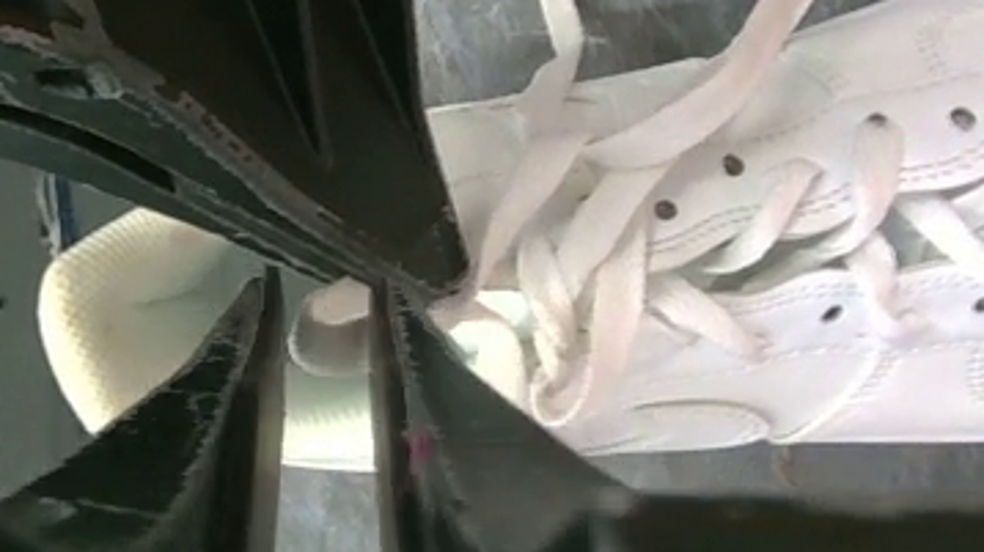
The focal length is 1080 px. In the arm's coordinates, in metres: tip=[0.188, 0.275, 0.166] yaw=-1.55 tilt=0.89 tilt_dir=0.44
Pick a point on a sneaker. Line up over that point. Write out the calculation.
Sneaker: pixel (924, 218)
Going straight down, the gripper lands at: (594, 195)
Offset right in the picture ≈ 0.075 m
Offset up in the picture ≈ 0.007 m (measured parallel to the ground, though from here the point appears below the landing spot)
Picture right, in the arm's axes = (cos(yaw), sin(yaw)) = (cos(-1.55), sin(-1.55)) = (0.021, -1.000)
Picture up, in the arm's axes = (-sin(yaw), cos(yaw)) = (1.000, 0.021)
Move = offset right × picture right + offset up × picture up = 0.075 × (0.021, -1.000) + 0.007 × (1.000, 0.021) = (0.009, -0.075) m
Target = tip + move = (0.188, 0.275) + (0.009, -0.075) = (0.197, 0.200) m
Length of the move = √(0.009² + (-0.075)²) = 0.076 m
Lined up before moving (within 0.02 m)? 0.076 ≥ 0.02, so no
